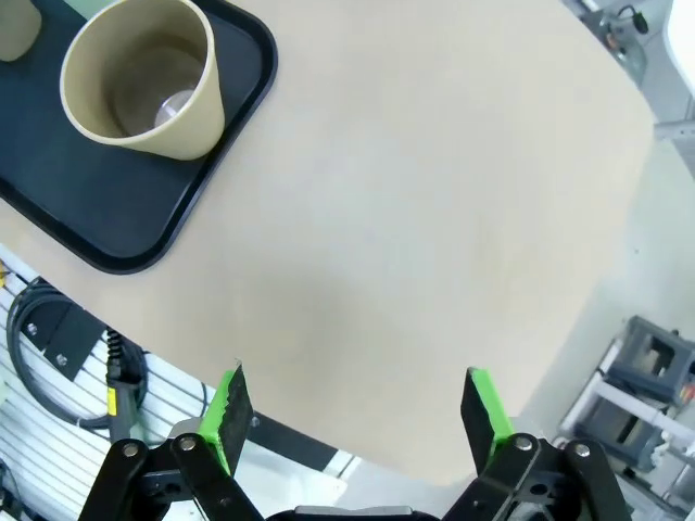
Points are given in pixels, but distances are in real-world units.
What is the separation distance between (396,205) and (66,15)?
0.40 metres

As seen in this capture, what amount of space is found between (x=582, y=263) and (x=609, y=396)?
1.51m

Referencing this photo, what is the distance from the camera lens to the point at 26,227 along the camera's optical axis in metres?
0.28

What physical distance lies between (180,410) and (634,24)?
58.66 inches

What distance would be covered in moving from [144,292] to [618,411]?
1.93 meters

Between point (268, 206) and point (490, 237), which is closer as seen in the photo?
point (268, 206)

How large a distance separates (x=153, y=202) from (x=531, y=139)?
38.1 centimetres

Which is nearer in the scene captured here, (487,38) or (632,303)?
(487,38)

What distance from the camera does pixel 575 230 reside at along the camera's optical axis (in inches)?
16.03

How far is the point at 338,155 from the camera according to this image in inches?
13.42

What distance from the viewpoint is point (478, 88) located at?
0.36 m

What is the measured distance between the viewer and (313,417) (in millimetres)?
374

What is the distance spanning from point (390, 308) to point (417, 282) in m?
0.04

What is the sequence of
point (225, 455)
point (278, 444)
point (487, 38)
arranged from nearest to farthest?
point (225, 455), point (487, 38), point (278, 444)

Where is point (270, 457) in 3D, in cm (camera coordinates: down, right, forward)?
(25.1, -10.8, 49.4)

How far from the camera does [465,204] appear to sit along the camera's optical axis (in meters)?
0.37

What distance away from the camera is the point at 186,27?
0.19m

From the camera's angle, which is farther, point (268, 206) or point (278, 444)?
point (278, 444)

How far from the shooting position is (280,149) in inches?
12.99

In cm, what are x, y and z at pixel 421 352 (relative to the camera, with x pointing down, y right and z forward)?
(7.9, 7.2, 38.7)

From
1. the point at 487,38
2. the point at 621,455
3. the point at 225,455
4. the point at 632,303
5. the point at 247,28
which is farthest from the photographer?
the point at 632,303

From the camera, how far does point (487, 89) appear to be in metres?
0.36

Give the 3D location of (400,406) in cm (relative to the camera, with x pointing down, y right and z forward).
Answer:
(13.7, 5.2, 39.2)
